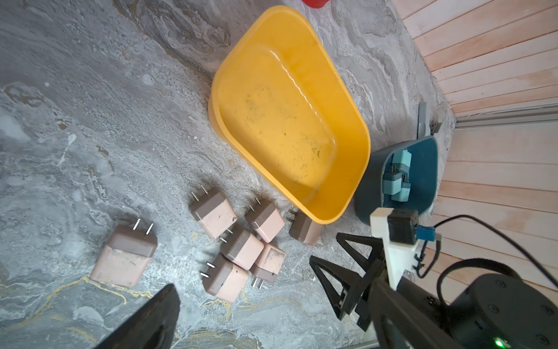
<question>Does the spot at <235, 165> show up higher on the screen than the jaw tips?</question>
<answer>Yes.</answer>
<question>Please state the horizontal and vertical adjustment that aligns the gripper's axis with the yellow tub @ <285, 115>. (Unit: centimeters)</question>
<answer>You'd move 1.8 cm to the right and 3.5 cm up.</answer>
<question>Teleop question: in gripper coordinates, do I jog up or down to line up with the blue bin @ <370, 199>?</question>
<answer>In the gripper's own frame, pointing straight at the blue bin @ <370, 199> requires the gripper to move down.</answer>
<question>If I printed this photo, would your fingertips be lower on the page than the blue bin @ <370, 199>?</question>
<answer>Yes.</answer>
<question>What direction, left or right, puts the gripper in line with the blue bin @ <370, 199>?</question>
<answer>The blue bin @ <370, 199>? right.</answer>
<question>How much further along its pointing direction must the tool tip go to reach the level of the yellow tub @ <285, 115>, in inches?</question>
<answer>About 9.4 in, forward only.</answer>
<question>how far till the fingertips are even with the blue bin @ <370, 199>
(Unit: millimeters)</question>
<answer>246 mm forward.</answer>
